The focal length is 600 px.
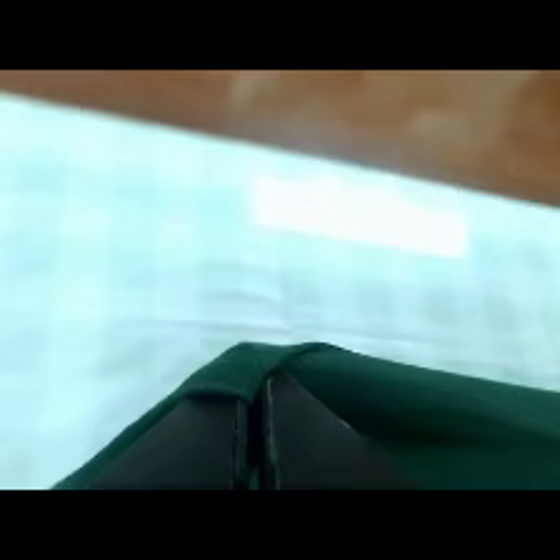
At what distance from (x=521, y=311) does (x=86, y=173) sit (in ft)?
1.502

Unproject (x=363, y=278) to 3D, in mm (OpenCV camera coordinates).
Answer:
(97, -10, 570)

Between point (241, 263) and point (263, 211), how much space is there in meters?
0.064

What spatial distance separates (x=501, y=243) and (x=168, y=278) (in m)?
0.387

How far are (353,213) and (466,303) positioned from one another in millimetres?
146

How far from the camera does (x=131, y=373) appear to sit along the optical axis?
0.447 meters

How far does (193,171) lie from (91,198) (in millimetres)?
100

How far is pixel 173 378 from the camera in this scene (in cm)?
45.7

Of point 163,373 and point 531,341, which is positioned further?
point 531,341

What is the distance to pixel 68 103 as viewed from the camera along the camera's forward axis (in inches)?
20.83

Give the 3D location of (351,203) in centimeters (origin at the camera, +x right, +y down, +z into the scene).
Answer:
(9.1, -8.7, 60.6)

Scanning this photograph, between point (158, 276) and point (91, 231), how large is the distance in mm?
65

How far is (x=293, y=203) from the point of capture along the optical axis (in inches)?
22.70

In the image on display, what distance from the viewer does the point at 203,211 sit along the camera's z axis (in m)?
0.533

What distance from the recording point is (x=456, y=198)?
67.2cm

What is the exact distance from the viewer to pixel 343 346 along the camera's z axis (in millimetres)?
530

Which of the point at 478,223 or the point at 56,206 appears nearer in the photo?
the point at 56,206

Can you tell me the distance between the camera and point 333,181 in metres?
0.611

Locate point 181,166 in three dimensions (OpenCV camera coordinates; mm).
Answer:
(-72, -112, 546)

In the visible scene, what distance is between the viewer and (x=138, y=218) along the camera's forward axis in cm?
50.5
